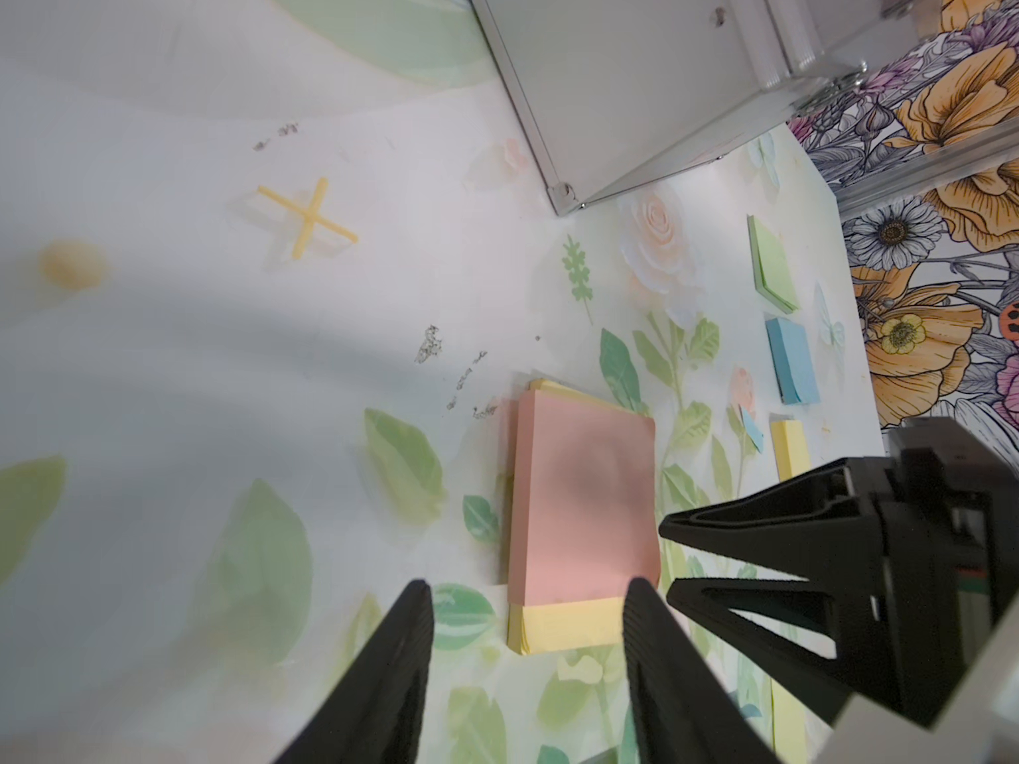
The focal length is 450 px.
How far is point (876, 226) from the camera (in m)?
0.79
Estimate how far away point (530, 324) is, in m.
0.22
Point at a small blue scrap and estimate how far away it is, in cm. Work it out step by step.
Pixel: (787, 337)
Endpoints: (783, 318), (801, 403)
Apparent size = sqrt((801 - 783)**2 + (403 - 318)**2) = 87 px
Actual size ~ 7.9 cm
Depth = focal length * actual size / apparent size = 450 * 7.9 / 87 = 40.9 cm
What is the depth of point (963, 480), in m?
0.13
